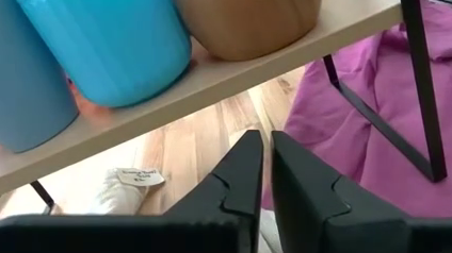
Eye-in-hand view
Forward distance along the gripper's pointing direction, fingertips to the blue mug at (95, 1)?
About 9.1 cm
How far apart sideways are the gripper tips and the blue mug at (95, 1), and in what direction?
Left 8.7 cm
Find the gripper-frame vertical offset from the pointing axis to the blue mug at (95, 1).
Up 3.6 cm
